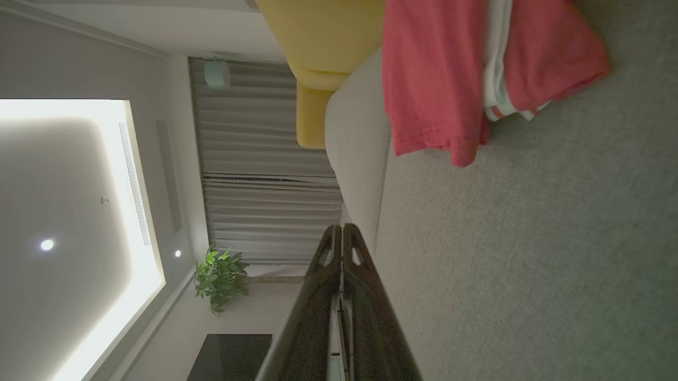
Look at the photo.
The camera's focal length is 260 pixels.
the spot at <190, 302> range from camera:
3.38 m
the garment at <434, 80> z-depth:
0.16 m
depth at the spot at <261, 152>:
3.62 m
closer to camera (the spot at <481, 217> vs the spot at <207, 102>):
the spot at <481, 217>
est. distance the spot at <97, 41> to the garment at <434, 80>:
3.15 m
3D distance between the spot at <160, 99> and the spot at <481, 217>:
3.88 m
